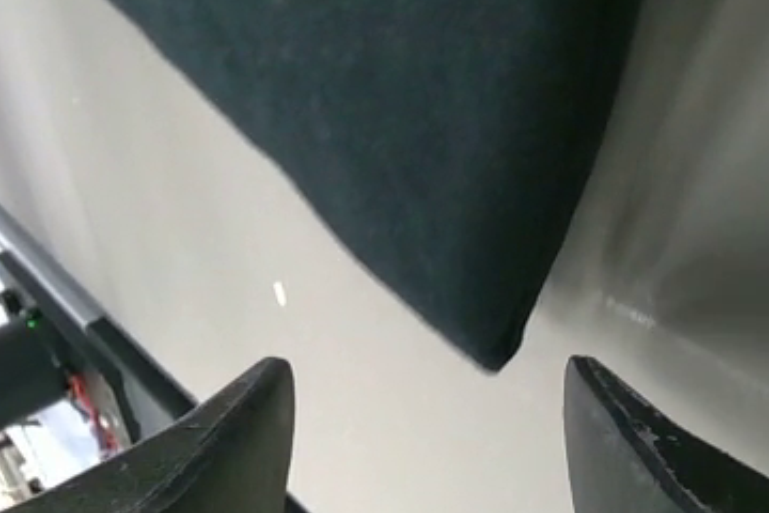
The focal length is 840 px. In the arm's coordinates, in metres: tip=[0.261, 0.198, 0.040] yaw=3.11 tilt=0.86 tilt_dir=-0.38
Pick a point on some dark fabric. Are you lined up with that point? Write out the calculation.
Dark fabric: pixel (432, 92)
Spot straight below the gripper: (482, 339)
Gap right in the picture ≈ -0.010 m
Gap up in the picture ≈ 0.047 m
Picture right, in the arm's axes = (cos(yaw), sin(yaw)) = (cos(3.11), sin(3.11)) = (-1.000, 0.032)
Picture up, in the arm's axes = (-sin(yaw), cos(yaw)) = (-0.032, -1.000)
Move = gap right × picture right + gap up × picture up = -0.010 × (-1.000, 0.032) + 0.047 × (-0.032, -1.000) = (0.008, -0.047) m
New position = tip + move = (0.261, 0.198) + (0.008, -0.047) = (0.269, 0.151) m
Length of the move = √(0.008² + (-0.047)²) = 0.048 m
Lined up (within 0.02 m)? 0.048 ≥ 0.02, so no
